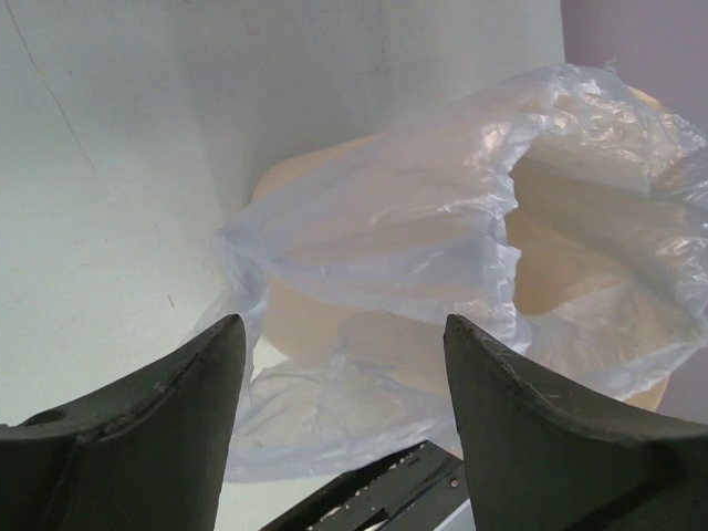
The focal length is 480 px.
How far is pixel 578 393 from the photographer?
86 mm

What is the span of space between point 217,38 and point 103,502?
1.298 ft

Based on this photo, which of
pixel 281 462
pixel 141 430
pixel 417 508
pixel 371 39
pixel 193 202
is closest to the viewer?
pixel 141 430

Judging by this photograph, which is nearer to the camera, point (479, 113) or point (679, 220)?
point (479, 113)

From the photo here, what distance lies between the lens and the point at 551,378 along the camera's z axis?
0.09m

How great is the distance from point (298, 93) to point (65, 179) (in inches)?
8.19

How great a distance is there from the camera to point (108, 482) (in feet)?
0.21

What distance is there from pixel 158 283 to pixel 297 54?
23.7 centimetres

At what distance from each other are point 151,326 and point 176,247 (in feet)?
0.21

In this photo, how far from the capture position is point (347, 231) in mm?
194

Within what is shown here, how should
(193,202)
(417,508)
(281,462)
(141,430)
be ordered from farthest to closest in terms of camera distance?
(417,508) > (193,202) > (281,462) > (141,430)

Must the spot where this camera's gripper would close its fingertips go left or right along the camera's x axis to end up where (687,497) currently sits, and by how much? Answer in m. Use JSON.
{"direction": "right", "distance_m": 0.037}

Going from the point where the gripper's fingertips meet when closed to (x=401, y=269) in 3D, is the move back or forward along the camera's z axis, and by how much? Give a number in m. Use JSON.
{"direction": "forward", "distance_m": 0.042}

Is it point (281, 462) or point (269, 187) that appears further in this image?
point (269, 187)

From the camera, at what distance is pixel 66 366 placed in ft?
1.10

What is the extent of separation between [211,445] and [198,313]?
298 millimetres

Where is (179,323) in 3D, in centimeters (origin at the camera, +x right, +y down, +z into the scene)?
(-14.2, 4.7, 38.4)

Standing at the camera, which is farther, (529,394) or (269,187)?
(269,187)

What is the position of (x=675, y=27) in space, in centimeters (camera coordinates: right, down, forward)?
(43.8, -32.5, 64.8)

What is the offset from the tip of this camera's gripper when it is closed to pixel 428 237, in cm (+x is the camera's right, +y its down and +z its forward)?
(3.3, -2.9, 3.9)

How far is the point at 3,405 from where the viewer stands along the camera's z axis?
1.035 ft

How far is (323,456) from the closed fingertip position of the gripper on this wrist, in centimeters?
7.7

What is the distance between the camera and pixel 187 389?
0.10m

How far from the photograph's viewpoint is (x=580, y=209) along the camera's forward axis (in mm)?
345

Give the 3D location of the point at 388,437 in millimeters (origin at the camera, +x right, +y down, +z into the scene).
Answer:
(14, 71, 196)

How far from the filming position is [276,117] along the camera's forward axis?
0.42 m

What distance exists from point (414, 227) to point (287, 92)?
288 millimetres
